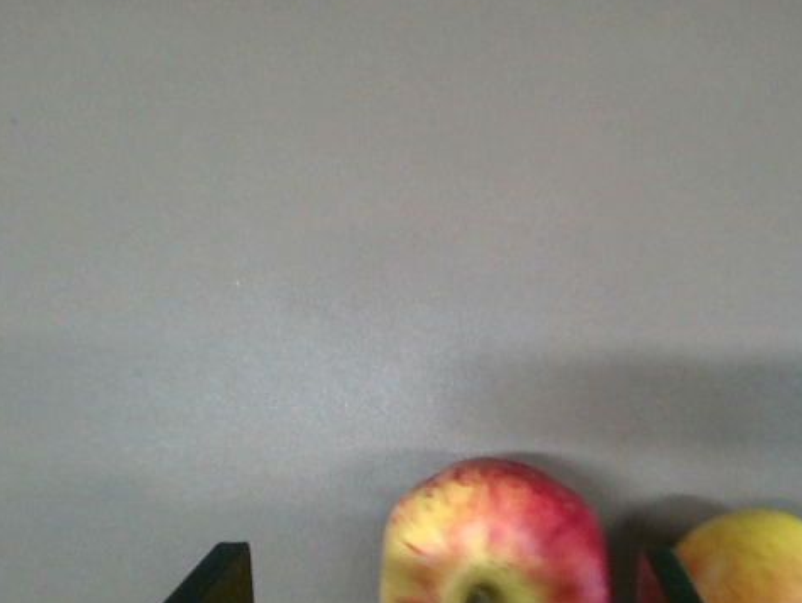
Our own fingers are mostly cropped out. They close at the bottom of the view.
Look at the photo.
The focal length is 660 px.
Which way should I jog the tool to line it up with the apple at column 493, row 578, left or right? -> right
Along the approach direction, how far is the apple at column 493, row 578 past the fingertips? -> 0.7 cm
